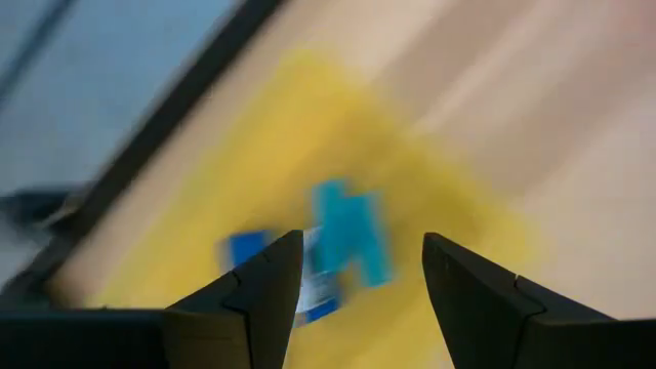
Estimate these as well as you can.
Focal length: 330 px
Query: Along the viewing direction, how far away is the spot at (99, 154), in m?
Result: 1.175 meters
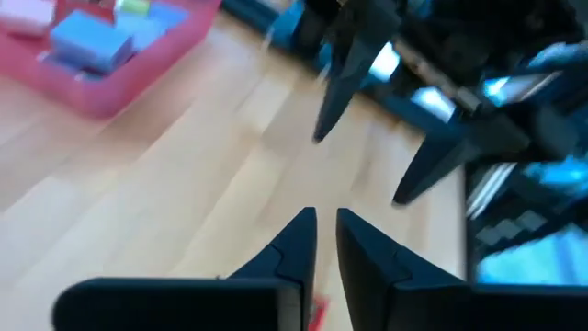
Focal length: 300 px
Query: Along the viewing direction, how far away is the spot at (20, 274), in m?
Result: 0.225 meters
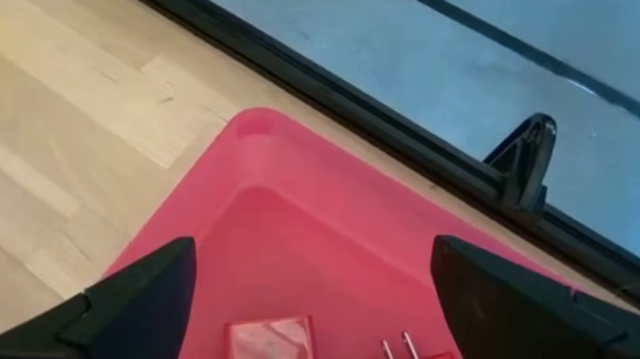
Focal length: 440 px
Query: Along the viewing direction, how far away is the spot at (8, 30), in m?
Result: 0.296 meters
